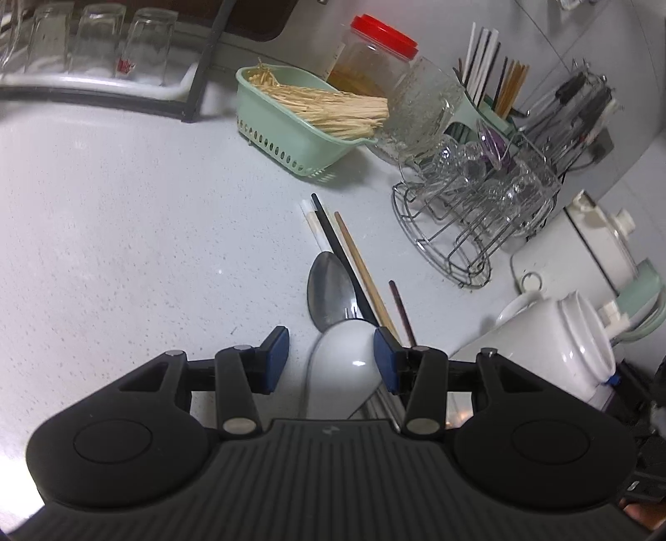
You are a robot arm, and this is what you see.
the depth at pixel (441, 341)? Answer: Around 25 cm
How much more distant from the viewpoint is pixel (448, 281) than pixel (177, 98)? Answer: Around 7 cm
distance camera pixel (286, 11) Answer: Around 26 cm
camera to pixel (524, 50) distance pls Answer: Around 37 cm
How far away from the viewer does pixel (532, 102) sit? Answer: Around 45 cm
